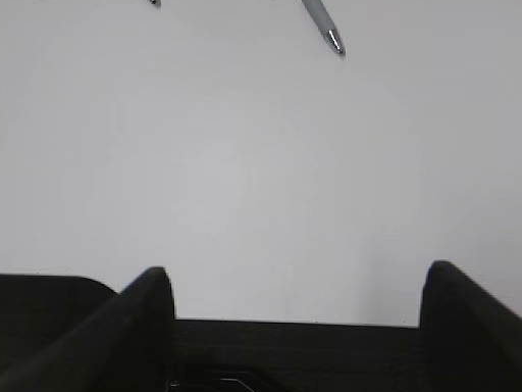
The Euclidean distance from the gripper fingertips to the pen at pixel (312, 1) is 28.0 centimetres.
